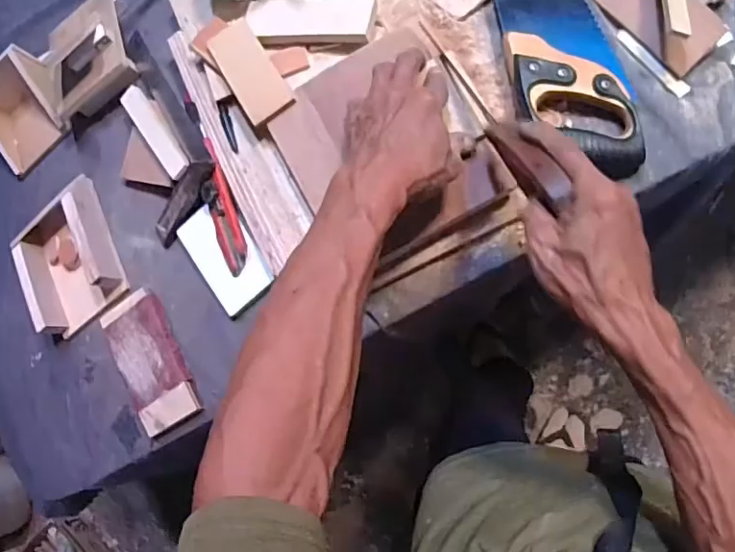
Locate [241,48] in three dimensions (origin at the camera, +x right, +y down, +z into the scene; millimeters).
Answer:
(-129, -221, 542)

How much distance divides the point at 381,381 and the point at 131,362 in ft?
2.801

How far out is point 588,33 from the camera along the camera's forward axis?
1.683ft

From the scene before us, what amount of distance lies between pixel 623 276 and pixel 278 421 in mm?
212

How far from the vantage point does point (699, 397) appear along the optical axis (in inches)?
11.89

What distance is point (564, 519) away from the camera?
0.404m

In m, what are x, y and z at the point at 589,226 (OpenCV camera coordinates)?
(0.128, -0.029, 0.325)

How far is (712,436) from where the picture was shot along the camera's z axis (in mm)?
296

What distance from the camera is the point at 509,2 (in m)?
0.524

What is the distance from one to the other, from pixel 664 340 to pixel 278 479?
0.772 ft

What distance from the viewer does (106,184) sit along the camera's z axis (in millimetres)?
638

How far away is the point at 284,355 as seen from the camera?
306 mm

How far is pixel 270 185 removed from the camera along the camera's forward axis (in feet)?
1.806

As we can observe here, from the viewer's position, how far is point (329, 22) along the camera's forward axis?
1.749 feet

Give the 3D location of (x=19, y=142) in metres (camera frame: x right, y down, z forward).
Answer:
(-0.470, -0.177, 0.675)
